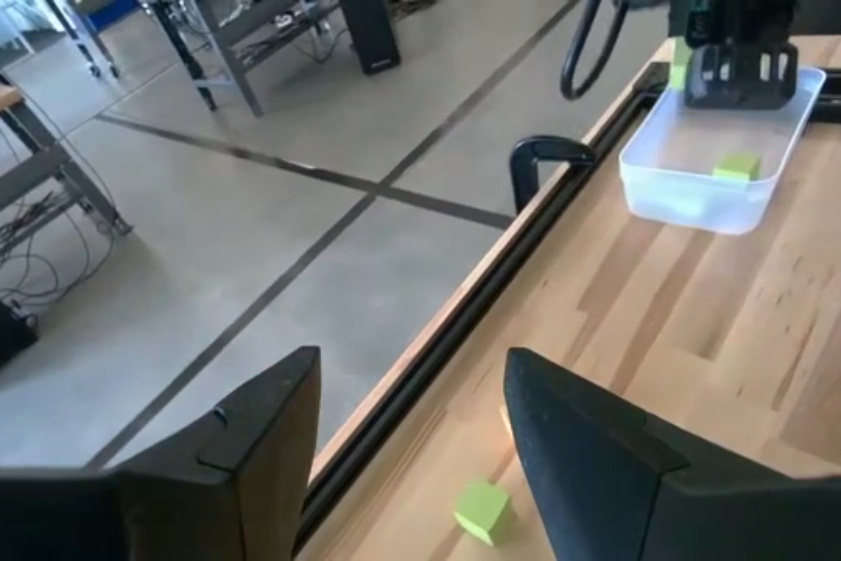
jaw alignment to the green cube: Right: 60 mm and down: 202 mm
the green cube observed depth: 338 mm
